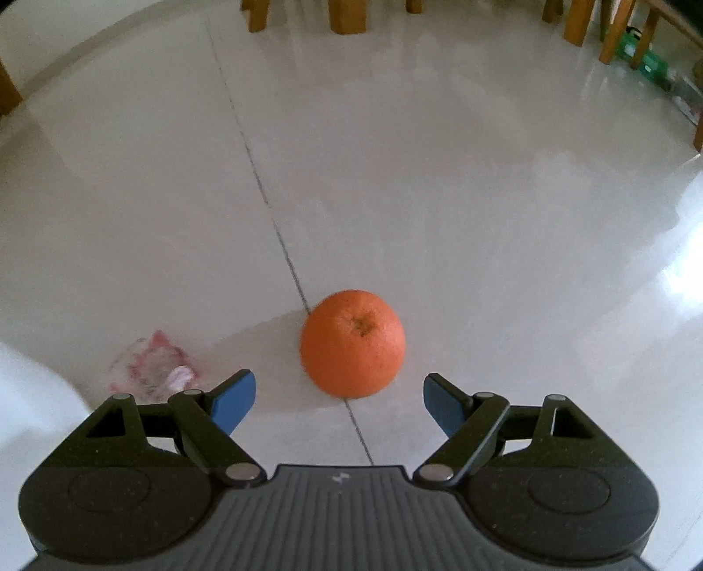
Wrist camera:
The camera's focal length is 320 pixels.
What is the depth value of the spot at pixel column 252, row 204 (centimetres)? 31.6
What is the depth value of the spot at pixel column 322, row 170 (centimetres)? 33.1
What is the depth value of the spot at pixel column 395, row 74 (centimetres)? 42.3
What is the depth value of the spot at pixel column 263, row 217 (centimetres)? 30.7
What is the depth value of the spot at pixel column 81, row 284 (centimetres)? 29.1
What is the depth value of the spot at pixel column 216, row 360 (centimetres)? 24.8
